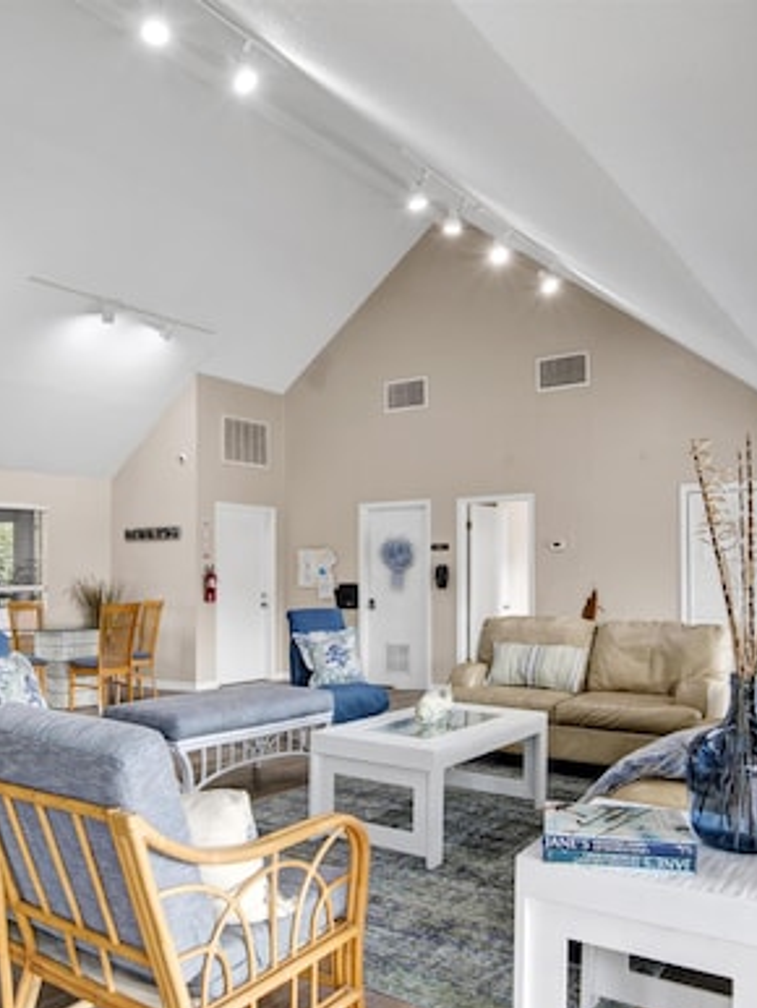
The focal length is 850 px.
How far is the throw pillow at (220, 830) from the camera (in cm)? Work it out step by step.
Endpoints: (218, 788), (246, 923)
Actual span ≈ 32.3 cm
Span in pixels = √((246 - 218)² + (923 - 788)²) = 138 px
Distance = focal length · actual span / span in pixels = 850 · 32.3 / 138 = 198.9 cm
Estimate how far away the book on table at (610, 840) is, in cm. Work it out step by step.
Endpoints: (542, 826), (698, 842)
Actual span ≈ 34.7 cm
Span in pixels = √((698 - 542)² + (842 - 826)²) = 157 px
Distance = focal length · actual span / span in pixels = 850 · 34.7 / 157 = 187.9 cm
